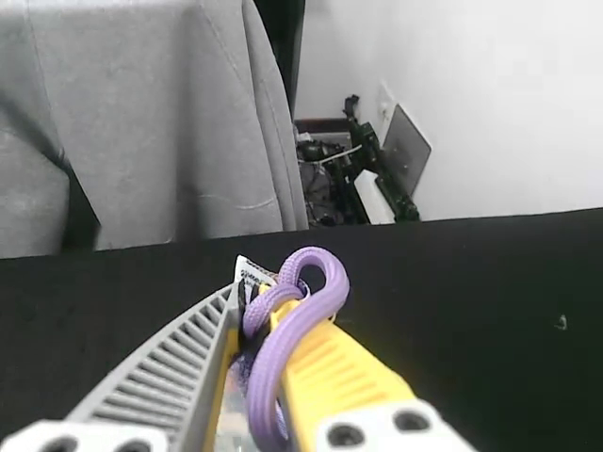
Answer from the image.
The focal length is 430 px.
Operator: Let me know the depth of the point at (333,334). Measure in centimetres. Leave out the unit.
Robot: 10.5
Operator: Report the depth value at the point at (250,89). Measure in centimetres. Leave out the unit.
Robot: 56.9
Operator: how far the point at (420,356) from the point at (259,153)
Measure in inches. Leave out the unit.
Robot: 13.6
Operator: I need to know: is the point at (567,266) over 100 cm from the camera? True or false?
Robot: False
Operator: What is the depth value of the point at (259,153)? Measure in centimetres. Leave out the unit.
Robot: 62.1
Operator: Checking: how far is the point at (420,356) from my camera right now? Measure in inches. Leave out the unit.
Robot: 18.9
